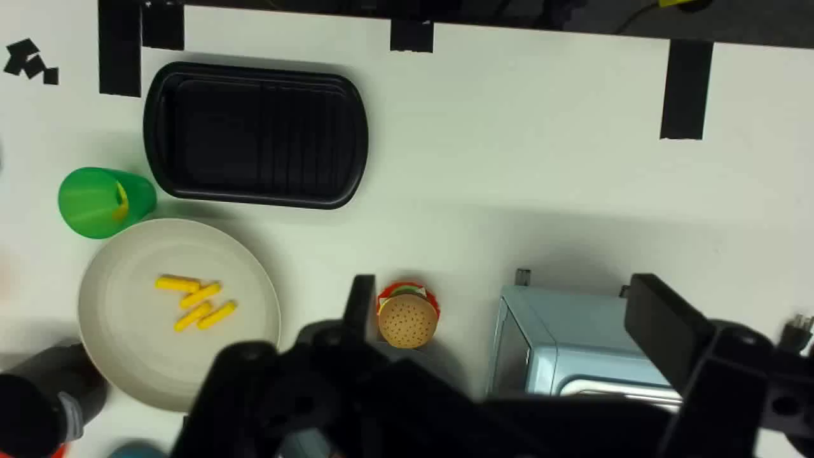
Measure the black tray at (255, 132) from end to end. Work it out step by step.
Actual size ≈ 25.6 cm
Opposite edges: (143, 126), (367, 145)
Size in the image = √((367 - 143)² + (145 - 126)²) = 225 px
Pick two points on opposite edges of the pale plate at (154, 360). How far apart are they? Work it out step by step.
Actual size ≈ 22.9 cm
Opposite edges: (95, 364), (249, 251)
Size in the image = √((249 - 95)² + (364 - 251)²) = 191 px
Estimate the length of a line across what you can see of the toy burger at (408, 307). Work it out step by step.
Actual size ≈ 7.9 cm
Opposite edges: (408, 282), (408, 348)
Size in the image = 348 - 282 = 66 px
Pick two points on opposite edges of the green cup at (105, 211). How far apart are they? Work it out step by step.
Actual size ≈ 7.8 cm
Opposite edges: (102, 238), (110, 169)
Size in the image = √((110 - 102)² + (238 - 169)²) = 69 px
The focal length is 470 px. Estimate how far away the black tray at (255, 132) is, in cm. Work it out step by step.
Distance from the camera = focal length × actual size / size in the image = 470 × 25.6 / 225 = 53.5 cm
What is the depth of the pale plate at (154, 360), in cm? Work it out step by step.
Distance from the camera = focal length × actual size / size in the image = 470 × 22.9 / 191 = 56.4 cm
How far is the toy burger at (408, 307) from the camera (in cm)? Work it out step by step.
Distance from the camera = focal length × actual size / size in the image = 470 × 7.9 / 66 = 56.3 cm
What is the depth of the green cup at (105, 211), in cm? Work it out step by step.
Distance from the camera = focal length × actual size / size in the image = 470 × 7.8 / 69 = 53.1 cm
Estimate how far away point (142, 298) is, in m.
0.590
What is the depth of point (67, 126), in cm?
56.7
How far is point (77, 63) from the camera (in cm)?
55.5
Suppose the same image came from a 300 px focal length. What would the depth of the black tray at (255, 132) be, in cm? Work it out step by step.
Distance from the camera = focal length × actual size / size in the image = 300 × 25.6 / 225 = 34.1 cm
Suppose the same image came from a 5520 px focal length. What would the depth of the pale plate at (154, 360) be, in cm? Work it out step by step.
Distance from the camera = focal length × actual size / size in the image = 5520 × 22.9 / 191 = 661.8 cm
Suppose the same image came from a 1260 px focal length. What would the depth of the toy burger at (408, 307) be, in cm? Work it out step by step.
Distance from the camera = focal length × actual size / size in the image = 1260 × 7.9 / 66 = 150.8 cm
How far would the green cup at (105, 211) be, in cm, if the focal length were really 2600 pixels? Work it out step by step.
Distance from the camera = focal length × actual size / size in the image = 2600 × 7.8 / 69 = 293.9 cm
